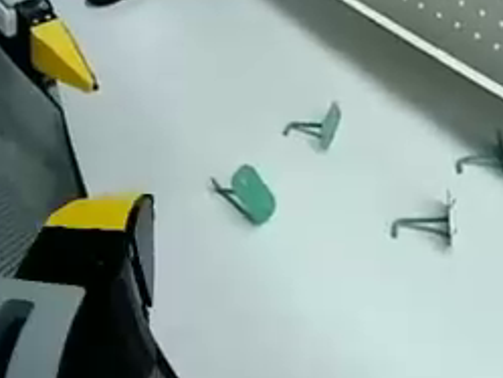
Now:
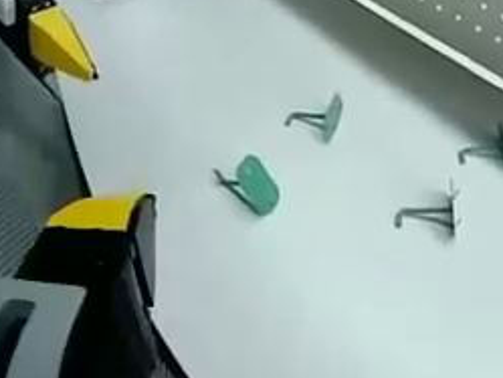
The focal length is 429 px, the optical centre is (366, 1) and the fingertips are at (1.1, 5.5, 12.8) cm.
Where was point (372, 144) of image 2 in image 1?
[370, 153]
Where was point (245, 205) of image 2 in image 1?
[241, 213]
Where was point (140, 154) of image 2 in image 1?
[139, 164]
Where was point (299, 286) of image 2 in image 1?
[293, 294]
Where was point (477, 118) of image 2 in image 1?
[475, 126]
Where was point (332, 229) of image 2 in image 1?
[327, 238]
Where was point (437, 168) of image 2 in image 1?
[434, 178]
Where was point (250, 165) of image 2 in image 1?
[246, 175]
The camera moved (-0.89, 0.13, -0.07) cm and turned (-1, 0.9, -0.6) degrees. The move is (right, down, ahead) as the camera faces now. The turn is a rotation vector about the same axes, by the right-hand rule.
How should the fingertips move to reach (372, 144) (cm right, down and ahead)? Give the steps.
In image 1: (370, 153)
Lens distortion: too large to triangulate
Estimated depth: about 34.1 cm
Right of the camera: about 0.5 cm
Down from the camera: about 11.9 cm
Offset = (right, down, depth) - fingertips = (0.5, 11.9, 34.1) - (1.1, 5.5, 12.8) = (-0.6, 6.4, 21.3) cm
Between the fingers? no
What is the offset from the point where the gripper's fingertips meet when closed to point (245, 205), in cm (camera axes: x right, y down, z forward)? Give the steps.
In image 1: (241, 213)
Lens distortion: too large to triangulate
Estimated depth: about 27.3 cm
Right of the camera: about -8.7 cm
Down from the camera: about 14.6 cm
Offset = (right, down, depth) - fingertips = (-8.7, 14.6, 27.3) - (1.1, 5.5, 12.8) = (-9.8, 9.1, 14.5) cm
Between the fingers? no
